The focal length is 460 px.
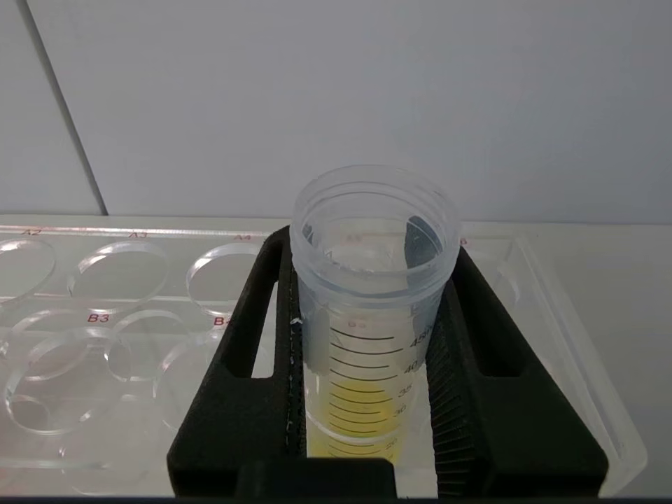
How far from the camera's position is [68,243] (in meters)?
0.252

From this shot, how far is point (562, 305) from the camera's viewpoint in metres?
0.233

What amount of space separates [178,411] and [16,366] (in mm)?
75

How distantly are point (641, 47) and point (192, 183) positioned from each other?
23.5 centimetres

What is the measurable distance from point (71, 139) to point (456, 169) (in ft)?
0.695

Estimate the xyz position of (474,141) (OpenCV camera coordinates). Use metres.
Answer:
(0.074, -0.059, 0.247)

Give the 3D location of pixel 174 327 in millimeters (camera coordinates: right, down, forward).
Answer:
(-73, 34, 202)

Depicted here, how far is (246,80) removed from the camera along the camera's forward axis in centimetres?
22.1

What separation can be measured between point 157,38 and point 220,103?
40 mm

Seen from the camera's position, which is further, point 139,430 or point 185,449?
point 139,430

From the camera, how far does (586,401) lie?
0.194 metres

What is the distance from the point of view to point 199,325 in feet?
0.666

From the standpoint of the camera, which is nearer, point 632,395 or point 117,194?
point 632,395

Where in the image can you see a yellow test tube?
[370, 295]

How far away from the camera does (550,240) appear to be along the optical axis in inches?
10.69

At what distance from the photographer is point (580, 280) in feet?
0.814

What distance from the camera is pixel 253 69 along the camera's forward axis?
0.714 ft

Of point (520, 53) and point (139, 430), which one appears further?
point (520, 53)
